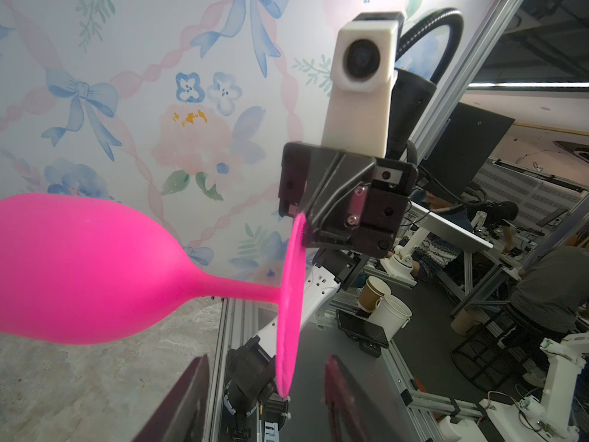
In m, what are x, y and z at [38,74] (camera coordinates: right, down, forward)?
(-0.517, -0.277, 0.447)

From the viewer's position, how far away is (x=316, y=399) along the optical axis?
0.562 m

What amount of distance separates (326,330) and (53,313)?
74.2 centimetres

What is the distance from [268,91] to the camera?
1.711ft

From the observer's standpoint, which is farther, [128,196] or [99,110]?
[128,196]

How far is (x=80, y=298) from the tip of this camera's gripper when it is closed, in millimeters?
83

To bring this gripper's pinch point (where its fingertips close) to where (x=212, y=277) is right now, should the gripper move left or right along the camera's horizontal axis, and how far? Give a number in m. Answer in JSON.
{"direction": "left", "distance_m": 0.032}

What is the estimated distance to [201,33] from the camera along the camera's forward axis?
46.3 centimetres

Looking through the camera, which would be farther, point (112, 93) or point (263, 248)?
point (263, 248)

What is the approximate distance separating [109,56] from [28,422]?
0.597 metres

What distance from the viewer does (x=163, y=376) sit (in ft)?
1.474

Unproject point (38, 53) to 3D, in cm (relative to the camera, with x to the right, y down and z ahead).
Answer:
(-50.2, -30.7, 43.4)

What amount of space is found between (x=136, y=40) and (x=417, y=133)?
2.066 ft

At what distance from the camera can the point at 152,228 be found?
4.68 inches

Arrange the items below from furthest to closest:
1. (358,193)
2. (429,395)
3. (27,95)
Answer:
1. (429,395)
2. (27,95)
3. (358,193)

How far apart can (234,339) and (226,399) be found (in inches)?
5.48

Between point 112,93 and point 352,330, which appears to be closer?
point 112,93

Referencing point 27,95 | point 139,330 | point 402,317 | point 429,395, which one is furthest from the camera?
point 402,317

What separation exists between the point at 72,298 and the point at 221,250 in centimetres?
59.5

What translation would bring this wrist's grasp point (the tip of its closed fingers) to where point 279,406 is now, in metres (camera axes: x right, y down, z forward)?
(-0.023, 0.306, 0.409)

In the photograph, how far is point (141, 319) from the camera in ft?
0.355

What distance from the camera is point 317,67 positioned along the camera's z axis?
51.9cm

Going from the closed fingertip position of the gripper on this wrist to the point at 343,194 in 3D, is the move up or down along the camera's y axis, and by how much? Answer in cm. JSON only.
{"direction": "up", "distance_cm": 6.7}

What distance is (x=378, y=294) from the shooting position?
0.890 m

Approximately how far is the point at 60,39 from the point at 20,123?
0.195 metres

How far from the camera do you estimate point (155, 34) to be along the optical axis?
0.453 m

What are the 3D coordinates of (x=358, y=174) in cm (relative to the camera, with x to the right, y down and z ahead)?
(3.9, -2.7, 16.2)
